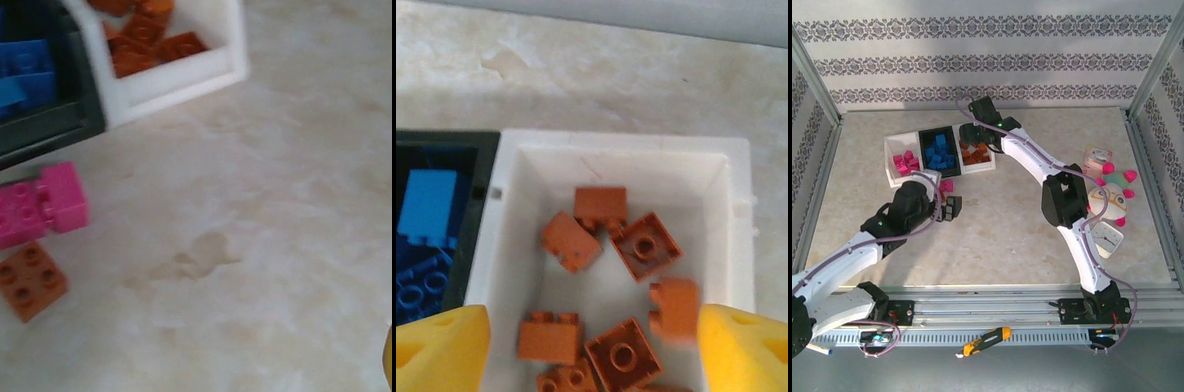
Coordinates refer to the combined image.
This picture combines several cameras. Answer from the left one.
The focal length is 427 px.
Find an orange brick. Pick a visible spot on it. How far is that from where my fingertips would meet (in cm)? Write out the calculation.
Where the fingertips would meet: pixel (173, 338), depth ≈ 9.4 cm
Orange brick: pixel (28, 279), depth ≈ 23.1 cm
Forward = object depth - fingertip depth = 23.1 - 9.4 = 13.7 cm
Right of the fingertips ≈ -7.8 cm
Down from the fingertips ≈ 1.8 cm
Total distance = √(forward² + right² + down²) = √(13.7² + (-7.8)² + 1.8²) = 15.9 cm
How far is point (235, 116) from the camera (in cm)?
34.4
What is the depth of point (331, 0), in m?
0.450
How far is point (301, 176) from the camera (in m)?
0.323
